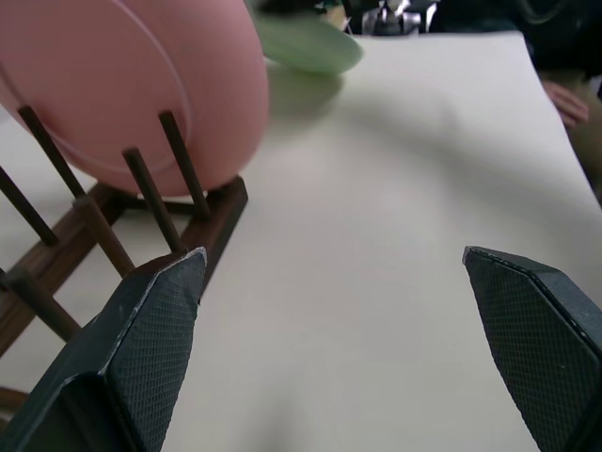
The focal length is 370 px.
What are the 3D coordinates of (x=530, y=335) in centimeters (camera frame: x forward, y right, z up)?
(7.2, 4.5, -2.1)

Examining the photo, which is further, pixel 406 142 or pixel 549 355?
pixel 406 142

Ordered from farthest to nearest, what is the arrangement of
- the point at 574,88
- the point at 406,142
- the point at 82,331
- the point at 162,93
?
the point at 574,88
the point at 406,142
the point at 162,93
the point at 82,331

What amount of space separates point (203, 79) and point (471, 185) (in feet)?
0.659

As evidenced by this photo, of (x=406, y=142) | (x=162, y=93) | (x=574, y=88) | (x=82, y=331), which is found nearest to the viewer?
(x=82, y=331)

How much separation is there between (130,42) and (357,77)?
0.971 feet

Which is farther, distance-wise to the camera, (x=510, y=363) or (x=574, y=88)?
(x=574, y=88)

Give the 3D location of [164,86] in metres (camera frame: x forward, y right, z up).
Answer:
(0.194, -0.072, 0.075)

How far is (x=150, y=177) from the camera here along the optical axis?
8.04 inches

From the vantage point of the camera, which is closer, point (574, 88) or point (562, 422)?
point (562, 422)

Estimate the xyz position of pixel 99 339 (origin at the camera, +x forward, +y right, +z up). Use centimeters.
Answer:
(6.0, -3.3, -1.8)

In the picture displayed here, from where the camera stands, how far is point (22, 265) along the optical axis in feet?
0.762

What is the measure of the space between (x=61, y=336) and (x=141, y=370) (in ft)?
0.545

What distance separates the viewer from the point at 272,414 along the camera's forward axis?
6.63 inches

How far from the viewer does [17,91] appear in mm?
225

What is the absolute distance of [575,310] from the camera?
0.210 feet

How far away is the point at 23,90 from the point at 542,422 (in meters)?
0.290

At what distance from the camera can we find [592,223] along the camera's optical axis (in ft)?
0.781

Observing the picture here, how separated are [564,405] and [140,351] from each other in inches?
2.89

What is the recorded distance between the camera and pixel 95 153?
242mm

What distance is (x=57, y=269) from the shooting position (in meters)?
0.239

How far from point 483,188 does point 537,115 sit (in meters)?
0.133

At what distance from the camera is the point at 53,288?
0.236m
